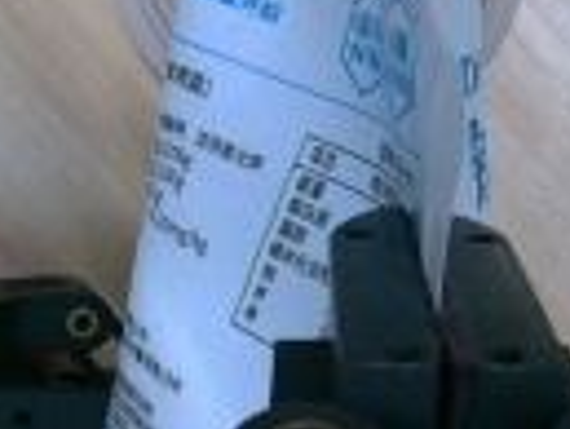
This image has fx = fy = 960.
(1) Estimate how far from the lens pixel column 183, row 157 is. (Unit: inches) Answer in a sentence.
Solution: Relative to the camera, pixel column 183, row 157 sits at a depth of 5.7 in.
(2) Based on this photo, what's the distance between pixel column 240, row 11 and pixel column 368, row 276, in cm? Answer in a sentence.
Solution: From pixel column 240, row 11 to pixel column 368, row 276 it is 5.5 cm.
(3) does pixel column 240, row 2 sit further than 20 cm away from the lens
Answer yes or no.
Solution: no
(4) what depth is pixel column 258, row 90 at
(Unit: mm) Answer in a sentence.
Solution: The estimated depth of pixel column 258, row 90 from the camera is 137 mm.
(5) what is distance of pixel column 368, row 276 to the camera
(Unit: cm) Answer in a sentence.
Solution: Seen from the camera, pixel column 368, row 276 lies at a depth of 9.6 cm.
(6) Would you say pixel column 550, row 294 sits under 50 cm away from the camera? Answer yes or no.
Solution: yes
